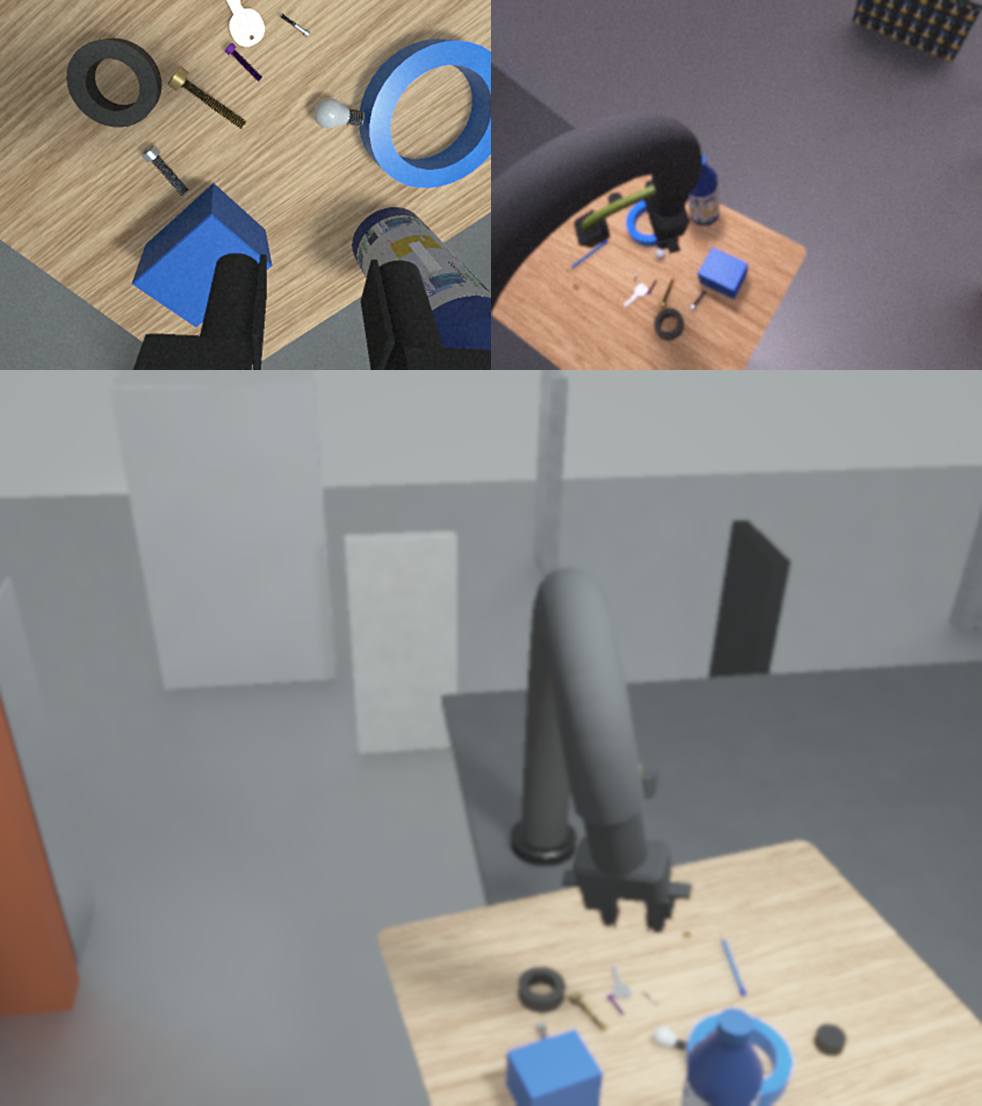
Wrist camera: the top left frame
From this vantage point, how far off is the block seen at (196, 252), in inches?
The camera is 10.0 inches from the block seen at (196, 252).
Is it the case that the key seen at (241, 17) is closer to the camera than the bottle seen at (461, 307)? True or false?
False
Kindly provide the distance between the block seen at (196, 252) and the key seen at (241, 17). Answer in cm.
About 15.7 centimeters apart.
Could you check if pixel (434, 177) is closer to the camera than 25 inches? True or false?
True
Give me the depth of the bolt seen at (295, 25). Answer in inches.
Around 9.6 inches.
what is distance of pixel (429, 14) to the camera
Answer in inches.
Depth: 9.7 inches.
